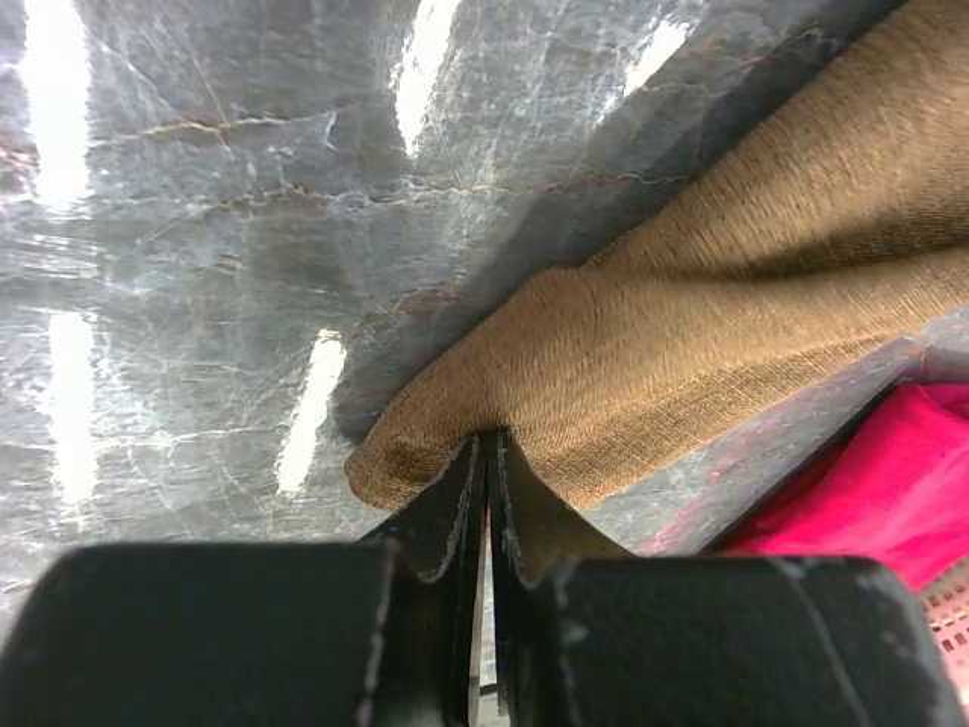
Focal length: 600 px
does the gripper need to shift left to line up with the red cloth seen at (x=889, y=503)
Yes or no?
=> No
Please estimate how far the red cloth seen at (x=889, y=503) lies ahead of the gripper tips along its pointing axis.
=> Approx. 3.3 cm
